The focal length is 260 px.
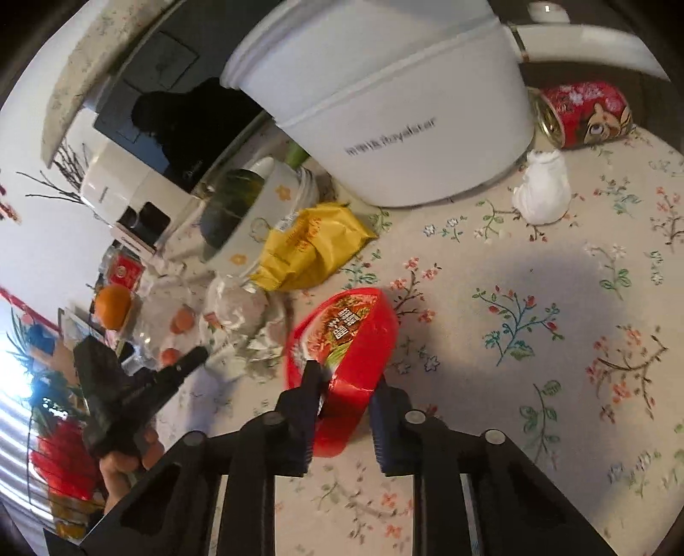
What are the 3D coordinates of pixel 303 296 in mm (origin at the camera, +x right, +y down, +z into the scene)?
(-37, -3, 242)

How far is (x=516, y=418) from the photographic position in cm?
9.8

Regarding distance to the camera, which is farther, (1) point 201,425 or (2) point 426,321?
(1) point 201,425

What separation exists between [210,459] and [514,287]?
16.4 cm

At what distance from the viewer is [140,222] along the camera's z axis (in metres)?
0.41

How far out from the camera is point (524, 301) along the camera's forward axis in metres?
0.12

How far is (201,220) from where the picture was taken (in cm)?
26.1

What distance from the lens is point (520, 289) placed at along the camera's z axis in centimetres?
12.5

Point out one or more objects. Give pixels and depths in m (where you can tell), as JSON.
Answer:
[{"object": "yellow snack bag", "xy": [308, 248], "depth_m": 0.222}, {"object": "white electric pot", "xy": [385, 107], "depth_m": 0.118}, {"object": "red instant noodle bowl", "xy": [342, 338]}, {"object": "red can", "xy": [582, 113]}, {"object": "crumpled tissue", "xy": [543, 193], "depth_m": 0.109}]

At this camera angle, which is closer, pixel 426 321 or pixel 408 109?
pixel 408 109

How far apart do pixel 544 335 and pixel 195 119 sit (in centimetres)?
44.1

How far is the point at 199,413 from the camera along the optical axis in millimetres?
278

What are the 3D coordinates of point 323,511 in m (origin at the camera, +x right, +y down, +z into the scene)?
(-0.013, 0.140, 0.133)

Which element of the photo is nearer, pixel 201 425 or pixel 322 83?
pixel 322 83

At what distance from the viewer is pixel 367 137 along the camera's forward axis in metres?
0.14

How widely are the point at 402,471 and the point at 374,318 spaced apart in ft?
0.24

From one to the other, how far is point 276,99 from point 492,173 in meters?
0.16

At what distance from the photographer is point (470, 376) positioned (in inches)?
4.87
